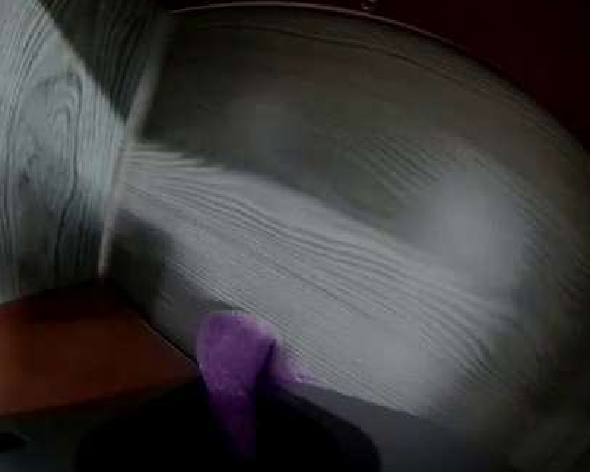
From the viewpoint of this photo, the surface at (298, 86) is 9.6 centimeters away.
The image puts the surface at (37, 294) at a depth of 7.6 centimeters.
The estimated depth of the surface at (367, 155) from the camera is 9.2 centimeters.
